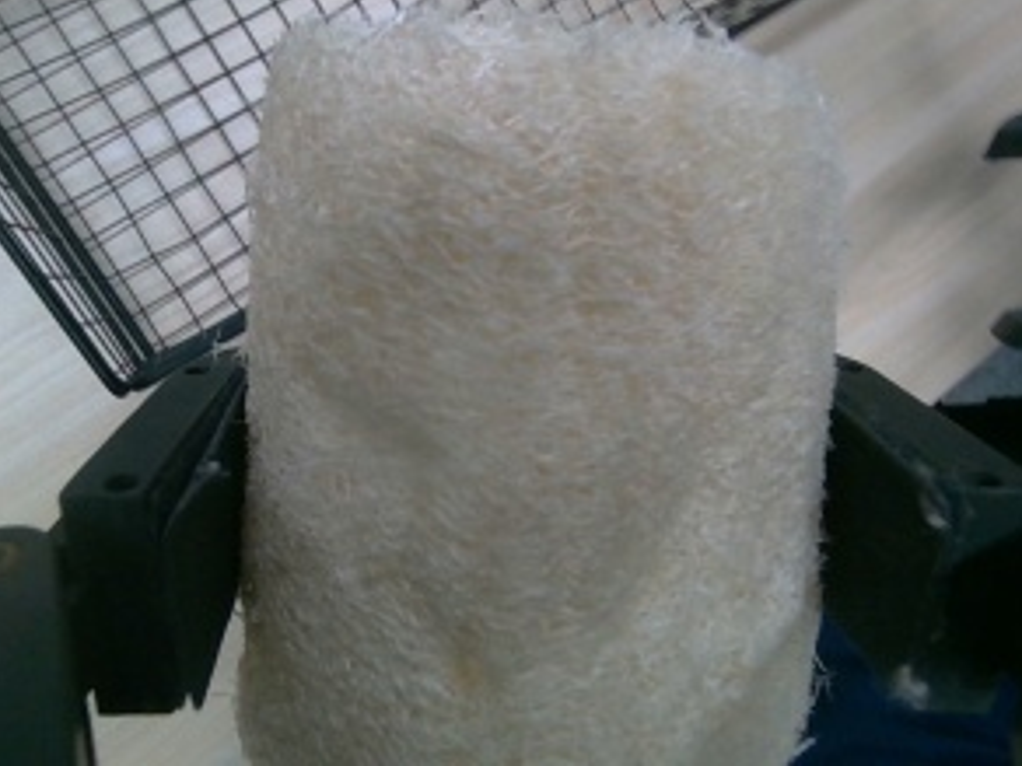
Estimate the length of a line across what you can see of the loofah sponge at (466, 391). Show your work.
Physical size ≈ 5.8 cm
Edges: (254, 386), (828, 402)
Size in pixels = sqrt((828 - 254)^2 + (402 - 386)^2) = 574 px
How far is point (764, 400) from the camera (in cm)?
7.3
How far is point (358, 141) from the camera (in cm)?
6.5
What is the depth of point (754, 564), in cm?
7.3
